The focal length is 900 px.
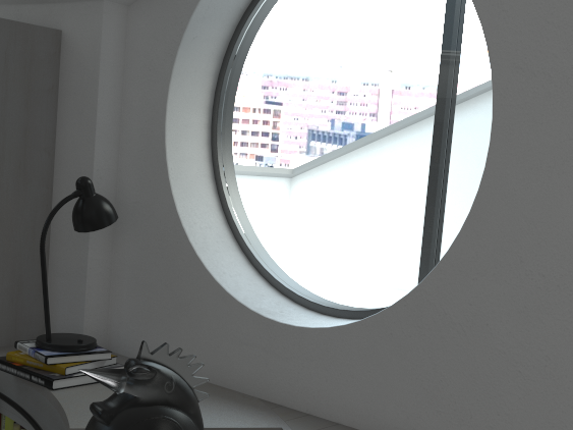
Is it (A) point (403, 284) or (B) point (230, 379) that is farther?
(A) point (403, 284)

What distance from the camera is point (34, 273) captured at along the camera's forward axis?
3.93m

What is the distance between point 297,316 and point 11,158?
4.58ft

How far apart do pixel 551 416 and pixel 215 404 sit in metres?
1.21

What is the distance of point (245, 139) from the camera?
33382 mm

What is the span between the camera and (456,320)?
2.82m

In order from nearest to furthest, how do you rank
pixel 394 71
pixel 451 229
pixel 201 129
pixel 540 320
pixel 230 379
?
pixel 540 320, pixel 230 379, pixel 201 129, pixel 394 71, pixel 451 229

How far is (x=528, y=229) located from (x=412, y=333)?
526 millimetres

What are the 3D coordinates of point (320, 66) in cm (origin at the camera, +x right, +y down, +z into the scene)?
(124, -543, 3344)

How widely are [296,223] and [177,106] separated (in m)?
20.0

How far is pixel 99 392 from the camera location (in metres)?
3.25

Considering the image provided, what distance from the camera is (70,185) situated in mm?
3888

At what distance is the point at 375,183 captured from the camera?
2334 cm

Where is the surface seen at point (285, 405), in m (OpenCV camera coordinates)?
(0.00, 0.69, 3.27)

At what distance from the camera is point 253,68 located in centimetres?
3324

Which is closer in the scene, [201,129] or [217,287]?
[217,287]

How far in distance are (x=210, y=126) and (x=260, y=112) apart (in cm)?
2968

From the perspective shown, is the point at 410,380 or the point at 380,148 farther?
the point at 380,148

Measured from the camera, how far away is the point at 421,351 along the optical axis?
2.90 meters

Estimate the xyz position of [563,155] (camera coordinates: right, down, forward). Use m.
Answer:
(0.80, -0.17, 2.60)

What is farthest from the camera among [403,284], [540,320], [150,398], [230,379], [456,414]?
[403,284]

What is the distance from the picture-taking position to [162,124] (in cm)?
370

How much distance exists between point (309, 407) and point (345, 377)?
0.66 feet
